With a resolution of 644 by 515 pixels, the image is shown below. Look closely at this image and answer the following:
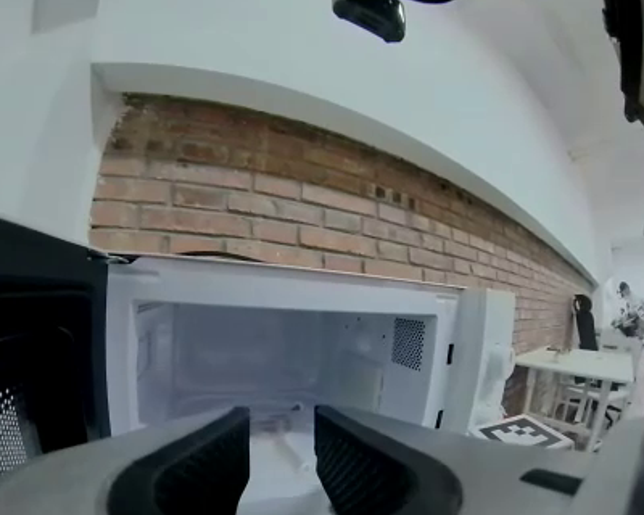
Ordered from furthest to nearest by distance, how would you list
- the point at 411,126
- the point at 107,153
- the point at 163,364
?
the point at 411,126 → the point at 107,153 → the point at 163,364

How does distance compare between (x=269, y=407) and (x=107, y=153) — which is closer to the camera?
(x=269, y=407)

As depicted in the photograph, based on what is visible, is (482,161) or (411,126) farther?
(482,161)

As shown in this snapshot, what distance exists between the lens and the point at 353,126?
606 millimetres

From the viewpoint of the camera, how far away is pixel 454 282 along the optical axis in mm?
871

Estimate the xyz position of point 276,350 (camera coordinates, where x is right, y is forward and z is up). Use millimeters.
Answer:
(-87, 446, -182)

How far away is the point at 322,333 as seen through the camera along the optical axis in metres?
0.47

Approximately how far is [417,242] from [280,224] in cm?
46.5

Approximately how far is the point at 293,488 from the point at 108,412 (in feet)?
0.60

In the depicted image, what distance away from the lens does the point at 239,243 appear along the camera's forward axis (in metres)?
0.53

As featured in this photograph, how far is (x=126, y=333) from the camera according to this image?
123mm

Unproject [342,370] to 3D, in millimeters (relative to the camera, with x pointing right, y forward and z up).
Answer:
(38, 383, -190)

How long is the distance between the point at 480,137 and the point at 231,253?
978 mm

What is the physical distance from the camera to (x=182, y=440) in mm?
62

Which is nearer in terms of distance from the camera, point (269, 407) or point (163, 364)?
point (163, 364)

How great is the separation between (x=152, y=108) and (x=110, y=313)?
0.60 meters

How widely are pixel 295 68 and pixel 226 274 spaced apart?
21.54 inches

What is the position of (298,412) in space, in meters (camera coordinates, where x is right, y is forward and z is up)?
(-0.032, 0.347, -0.253)

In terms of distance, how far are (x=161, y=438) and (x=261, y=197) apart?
0.56m

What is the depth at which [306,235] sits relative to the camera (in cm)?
60.9

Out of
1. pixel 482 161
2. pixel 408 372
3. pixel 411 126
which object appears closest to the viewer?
pixel 408 372

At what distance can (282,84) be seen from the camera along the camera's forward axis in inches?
18.38

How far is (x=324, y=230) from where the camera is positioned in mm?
635
